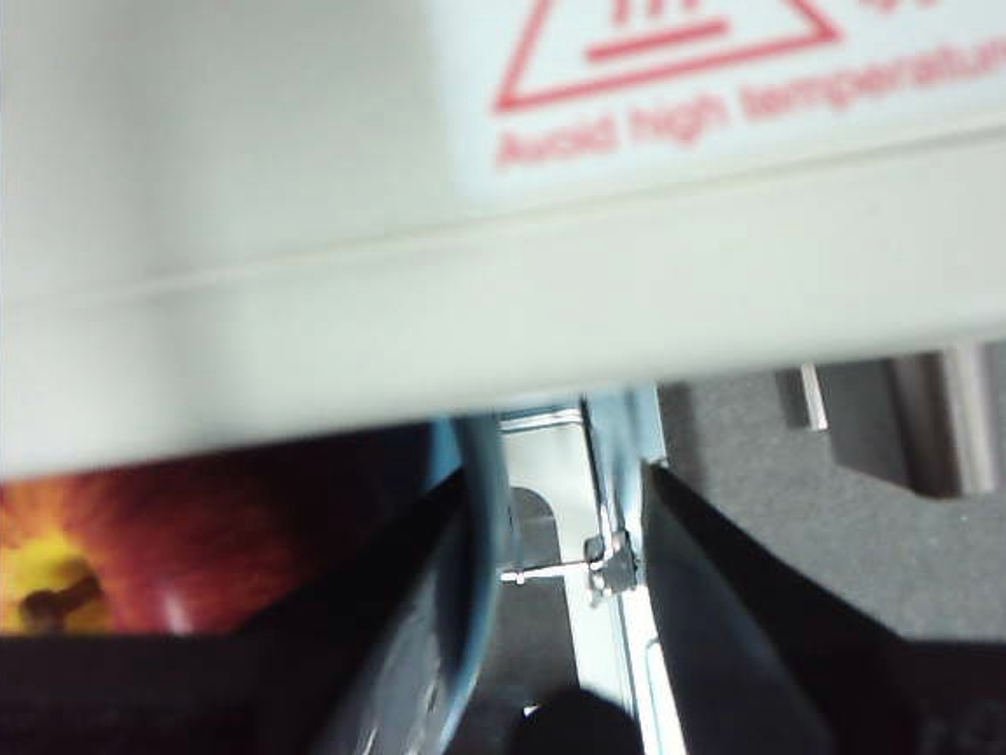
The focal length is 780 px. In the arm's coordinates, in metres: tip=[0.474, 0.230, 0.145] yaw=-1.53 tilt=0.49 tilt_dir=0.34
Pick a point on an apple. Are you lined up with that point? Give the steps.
Apple: at (177, 546)
Spot straight below the gripper: (619, 451)
Offset right in the picture ≈ -0.057 m
Offset up in the picture ≈ -0.009 m
Picture right, in the arm's axes = (cos(yaw), sin(yaw)) = (cos(-1.53), sin(-1.53)) = (0.041, -0.999)
Picture up, in the arm's axes = (-sin(yaw), cos(yaw)) = (0.999, 0.041)
Move = offset right * picture right + offset up * picture up = -0.057 * (0.041, -0.999) + (-0.009) * (0.999, 0.041) = (-0.011, 0.057) m
Goal = tip + move = (0.474, 0.230) + (-0.011, 0.057) = (0.463, 0.287) m
Distance to move = sqrt((-0.011)^2 + 0.057^2) = 0.058 m
Lined up (within 0.02 m)? 0.058 >= 0.02, so no
